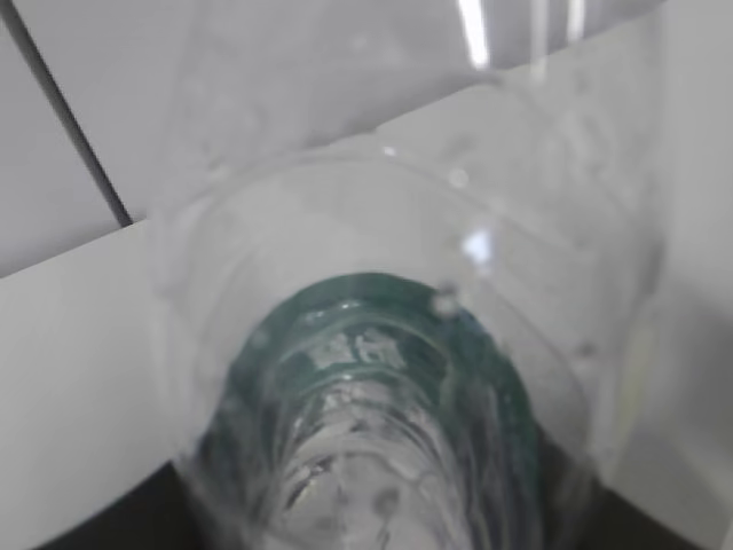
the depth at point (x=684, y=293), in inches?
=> That's 13.2 in.
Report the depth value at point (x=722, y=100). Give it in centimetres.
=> Roughly 44.2 cm.
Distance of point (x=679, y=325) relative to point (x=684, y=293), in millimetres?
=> Somewhere around 24 mm.
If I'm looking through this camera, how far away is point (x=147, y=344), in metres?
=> 0.333 m or so.
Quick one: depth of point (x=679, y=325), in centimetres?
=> Its depth is about 32.1 cm.
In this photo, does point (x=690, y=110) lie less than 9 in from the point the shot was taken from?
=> No.
